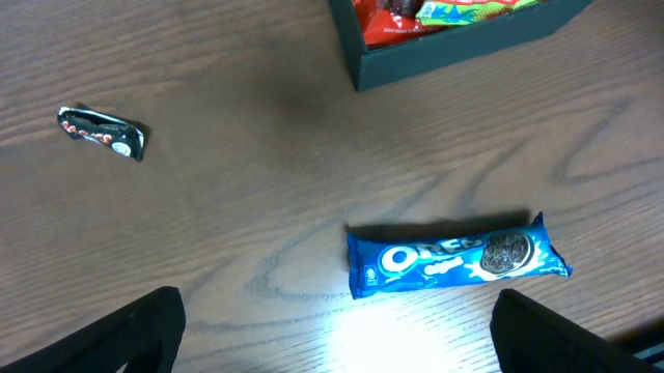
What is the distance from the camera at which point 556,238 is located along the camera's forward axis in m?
0.32

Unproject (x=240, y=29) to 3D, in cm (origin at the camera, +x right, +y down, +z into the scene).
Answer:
(-9.5, -15.8, 33.7)

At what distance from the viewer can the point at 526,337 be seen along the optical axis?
0.255 ft

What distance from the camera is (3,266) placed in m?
0.32

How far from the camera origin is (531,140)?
323 millimetres

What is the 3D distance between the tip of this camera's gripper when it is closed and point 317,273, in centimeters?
22.8

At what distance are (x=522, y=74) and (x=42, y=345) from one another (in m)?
0.53

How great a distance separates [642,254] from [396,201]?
0.24 m

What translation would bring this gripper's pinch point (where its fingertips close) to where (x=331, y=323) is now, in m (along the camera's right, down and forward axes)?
(-0.002, 0.094, 0.219)

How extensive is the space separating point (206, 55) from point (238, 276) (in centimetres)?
22.0

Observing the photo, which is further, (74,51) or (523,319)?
(74,51)

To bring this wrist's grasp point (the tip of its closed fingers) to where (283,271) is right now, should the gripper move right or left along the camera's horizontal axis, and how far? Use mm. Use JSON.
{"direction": "left", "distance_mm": 47}

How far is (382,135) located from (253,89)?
0.441ft

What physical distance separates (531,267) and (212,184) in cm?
29.3

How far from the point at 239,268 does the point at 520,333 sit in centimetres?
27.8

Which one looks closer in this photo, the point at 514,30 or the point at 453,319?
the point at 514,30

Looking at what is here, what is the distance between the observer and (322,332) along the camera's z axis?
1.028 feet

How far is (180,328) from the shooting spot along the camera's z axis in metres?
0.10

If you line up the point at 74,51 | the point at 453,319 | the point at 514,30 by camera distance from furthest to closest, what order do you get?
the point at 74,51
the point at 453,319
the point at 514,30

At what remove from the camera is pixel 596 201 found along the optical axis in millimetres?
318

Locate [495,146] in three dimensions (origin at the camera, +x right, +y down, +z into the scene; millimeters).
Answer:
(155, -39, 324)

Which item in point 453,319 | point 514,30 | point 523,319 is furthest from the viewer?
point 453,319

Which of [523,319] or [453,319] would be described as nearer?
[523,319]

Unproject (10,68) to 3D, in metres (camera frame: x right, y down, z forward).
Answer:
(-0.328, -0.119, 0.338)

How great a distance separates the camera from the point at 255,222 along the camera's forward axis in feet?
1.06

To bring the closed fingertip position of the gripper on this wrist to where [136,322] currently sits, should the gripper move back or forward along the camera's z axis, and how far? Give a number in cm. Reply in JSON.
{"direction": "back", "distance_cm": 2.0}

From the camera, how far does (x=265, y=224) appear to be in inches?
12.68
